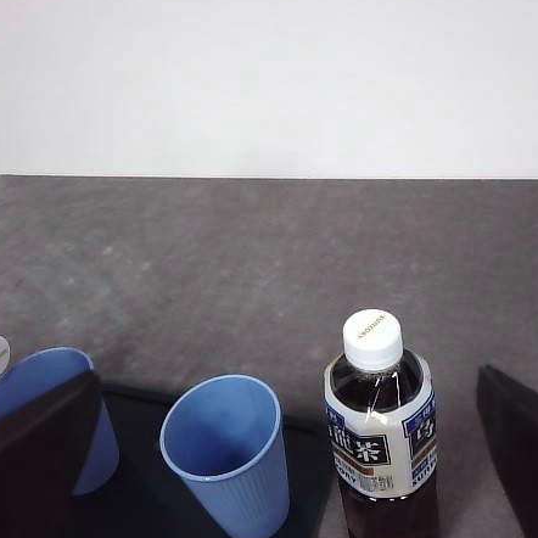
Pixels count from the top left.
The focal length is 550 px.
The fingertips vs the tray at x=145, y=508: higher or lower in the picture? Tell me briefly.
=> The fingertips are higher in the picture.
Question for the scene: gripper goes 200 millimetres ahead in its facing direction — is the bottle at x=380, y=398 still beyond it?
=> no
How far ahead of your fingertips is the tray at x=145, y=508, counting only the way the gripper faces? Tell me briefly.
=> 234 millimetres ahead.
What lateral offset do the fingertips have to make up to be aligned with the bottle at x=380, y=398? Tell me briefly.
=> Roughly 47 millimetres to the right.
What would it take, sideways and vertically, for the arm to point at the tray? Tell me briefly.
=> I'd say 115 millimetres to the left and 278 millimetres down.
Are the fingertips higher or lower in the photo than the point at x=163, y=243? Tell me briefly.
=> The fingertips are lower in the photo.
